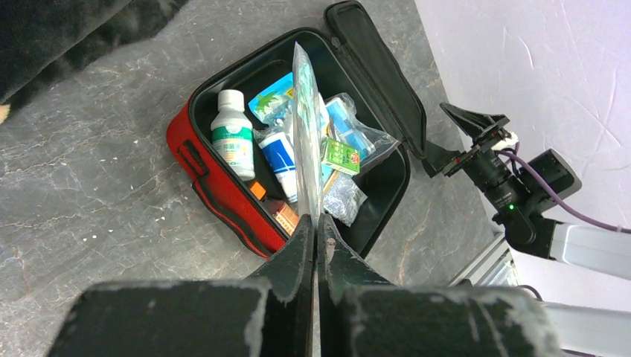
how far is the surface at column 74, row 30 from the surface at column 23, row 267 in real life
19.9 cm
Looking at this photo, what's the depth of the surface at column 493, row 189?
51.6 cm
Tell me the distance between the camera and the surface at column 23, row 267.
26.5 cm
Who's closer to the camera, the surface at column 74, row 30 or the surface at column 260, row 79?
the surface at column 74, row 30
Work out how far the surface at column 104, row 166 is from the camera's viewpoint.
31.2 cm
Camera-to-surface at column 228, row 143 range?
34.0 cm
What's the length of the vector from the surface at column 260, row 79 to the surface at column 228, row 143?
12.1 cm
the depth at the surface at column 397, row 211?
55.6 cm
